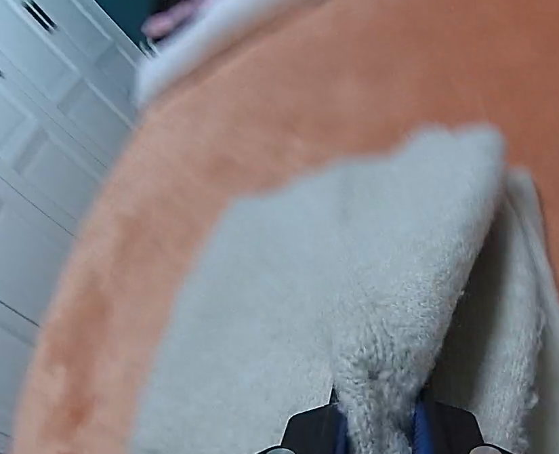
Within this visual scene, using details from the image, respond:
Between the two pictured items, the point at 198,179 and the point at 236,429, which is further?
the point at 198,179

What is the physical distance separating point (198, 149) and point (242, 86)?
0.542 ft

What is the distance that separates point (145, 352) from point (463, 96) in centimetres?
39.7

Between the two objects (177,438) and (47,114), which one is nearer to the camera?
(177,438)

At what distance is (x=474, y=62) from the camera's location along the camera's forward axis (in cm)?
36.3

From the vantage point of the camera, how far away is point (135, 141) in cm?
105.4

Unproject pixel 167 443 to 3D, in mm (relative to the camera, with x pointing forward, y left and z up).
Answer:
(200, 66, -112)

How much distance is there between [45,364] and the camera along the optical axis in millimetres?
601

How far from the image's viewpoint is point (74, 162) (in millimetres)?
1631

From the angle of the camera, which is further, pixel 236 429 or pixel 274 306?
pixel 274 306

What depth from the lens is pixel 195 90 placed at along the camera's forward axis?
0.98m

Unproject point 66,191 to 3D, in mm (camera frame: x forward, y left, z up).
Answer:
(1559, 881, 163)

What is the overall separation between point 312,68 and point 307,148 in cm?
22.0

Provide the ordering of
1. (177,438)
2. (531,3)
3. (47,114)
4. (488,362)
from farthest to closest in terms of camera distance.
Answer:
(47,114) → (531,3) → (177,438) → (488,362)

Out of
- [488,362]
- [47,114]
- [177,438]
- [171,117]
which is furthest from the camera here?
[47,114]

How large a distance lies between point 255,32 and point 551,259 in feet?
3.20

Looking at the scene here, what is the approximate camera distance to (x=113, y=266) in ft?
2.01

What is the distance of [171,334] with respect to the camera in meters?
0.26

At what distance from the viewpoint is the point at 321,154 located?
42.0 cm

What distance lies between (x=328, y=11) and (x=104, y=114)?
1.43m

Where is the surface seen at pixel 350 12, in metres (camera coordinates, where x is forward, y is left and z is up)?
(0.690, -0.107, 0.394)

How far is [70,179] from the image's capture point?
1.59 metres

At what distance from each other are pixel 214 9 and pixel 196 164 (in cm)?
59.5
